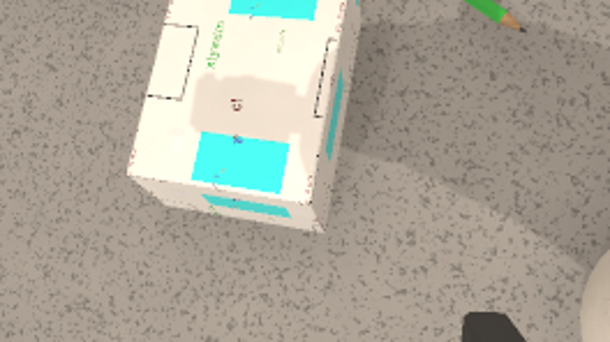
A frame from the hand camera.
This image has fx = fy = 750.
[request] How far from the camera would you say the surface at 433,12 is?
[reply] roughly 36.6 centimetres
[request] How far from the camera would you say the box @ 250,86 is?
[reply] roughly 30.3 centimetres
[request] How far from the camera would you say the surface at 287,197 is?
[reply] roughly 28.8 centimetres
[request] How far from the camera would you say the surface at 116,112 is?
[reply] roughly 37.2 centimetres
[request] How far from the camera would you say the surface at 590,317 is?
[reply] roughly 30.6 centimetres
[request] How far from the camera would you say the surface at 527,266 is?
[reply] roughly 33.0 centimetres
